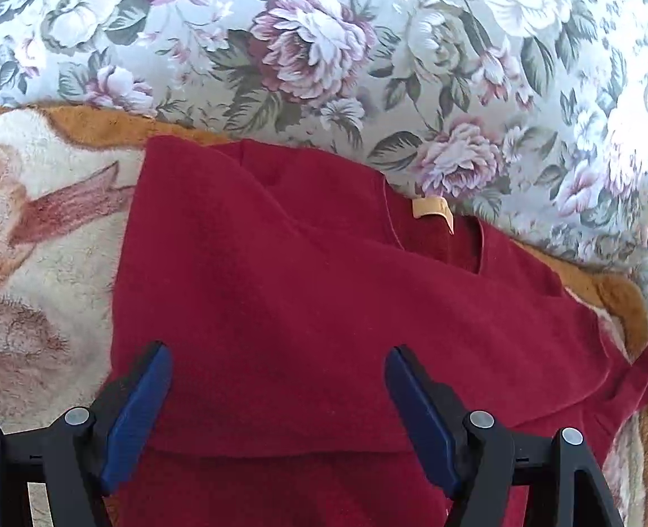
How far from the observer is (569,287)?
1.078 feet

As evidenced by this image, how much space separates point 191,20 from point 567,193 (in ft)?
1.222

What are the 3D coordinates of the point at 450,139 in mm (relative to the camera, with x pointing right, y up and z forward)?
(105, 99, 256)

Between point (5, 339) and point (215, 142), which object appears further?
point (215, 142)

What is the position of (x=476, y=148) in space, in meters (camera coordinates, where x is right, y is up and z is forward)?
(0.130, 0.095, 0.261)

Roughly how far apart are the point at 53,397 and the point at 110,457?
0.295 feet

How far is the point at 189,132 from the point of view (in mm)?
228

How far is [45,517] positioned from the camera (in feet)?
0.258

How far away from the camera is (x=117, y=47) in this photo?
0.182 m

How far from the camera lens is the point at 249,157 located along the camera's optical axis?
21.6cm

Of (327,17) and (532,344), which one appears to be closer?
(327,17)

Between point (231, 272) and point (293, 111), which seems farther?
point (293, 111)

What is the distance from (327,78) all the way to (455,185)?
14.5 cm

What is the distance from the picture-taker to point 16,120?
157 mm

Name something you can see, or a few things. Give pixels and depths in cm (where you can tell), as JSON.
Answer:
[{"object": "dark red small shirt", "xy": [315, 290]}, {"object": "tan neck label", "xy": [433, 209], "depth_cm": 26.3}, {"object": "floral bedspread", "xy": [338, 26], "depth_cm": 19.6}]

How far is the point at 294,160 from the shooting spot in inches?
8.96

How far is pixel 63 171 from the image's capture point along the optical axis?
0.172 m

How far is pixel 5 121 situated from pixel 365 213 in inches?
10.70
